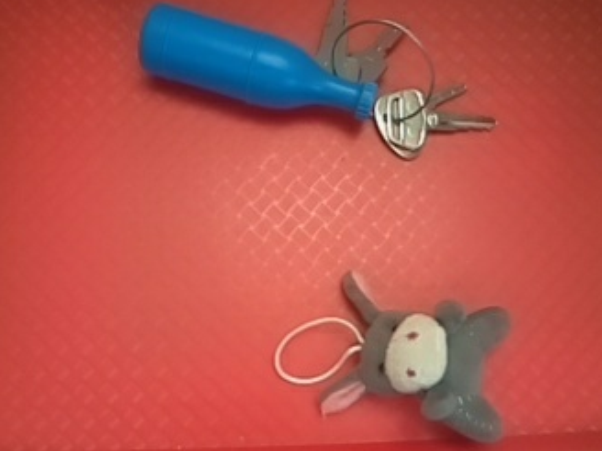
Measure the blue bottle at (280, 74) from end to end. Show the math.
True size ~ 12.2 cm
Endpoints: (142, 34), (373, 102)
Size in the image = sqrt((373 - 142)**2 + (102 - 34)**2) = 241 px
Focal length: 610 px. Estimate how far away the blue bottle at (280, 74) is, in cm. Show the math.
Depth = focal length * true size / size in the image = 610 * 12.2 / 241 = 30.9 cm
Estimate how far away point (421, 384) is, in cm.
29.0
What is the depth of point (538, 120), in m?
0.33
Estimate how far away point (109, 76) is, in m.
0.33
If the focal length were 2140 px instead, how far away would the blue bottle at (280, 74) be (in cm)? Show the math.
Depth = focal length * true size / size in the image = 2140 * 12.2 / 241 = 108.3 cm
